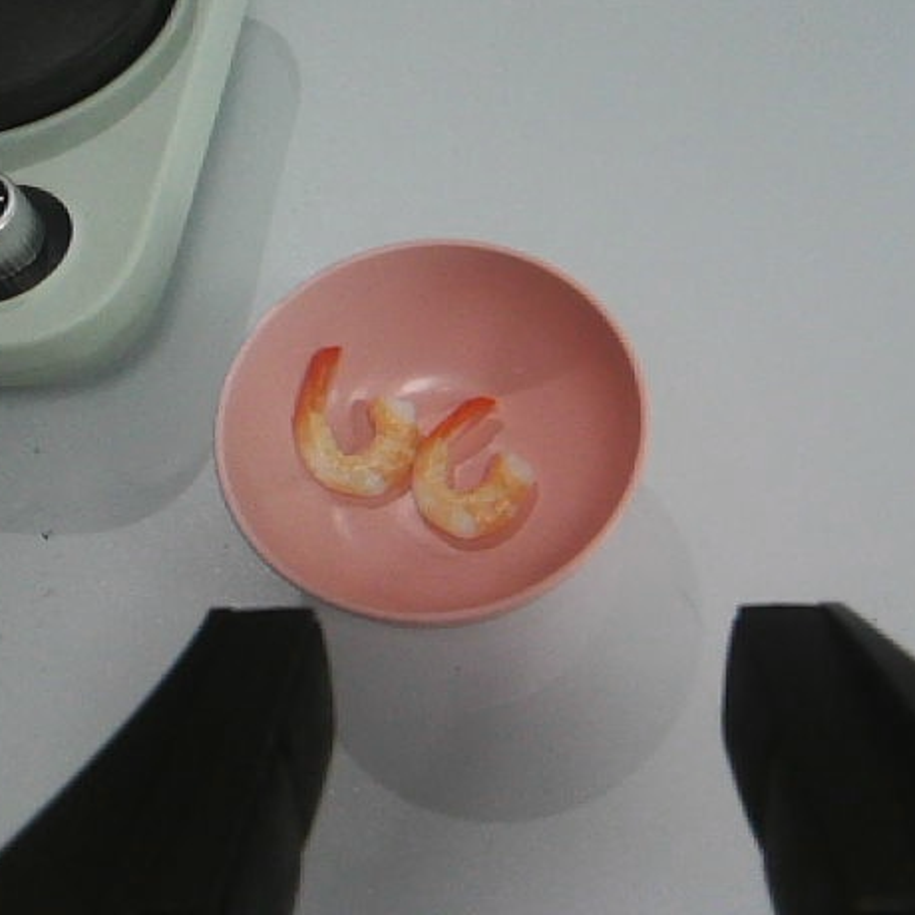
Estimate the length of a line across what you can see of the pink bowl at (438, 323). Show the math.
Actual span ≈ 13.1 cm
Opposite edges: (217, 432), (643, 432)
Span in pixels = 643 − 217 = 426 px
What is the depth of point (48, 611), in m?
0.339
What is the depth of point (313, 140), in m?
0.442
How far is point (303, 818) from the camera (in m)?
0.102
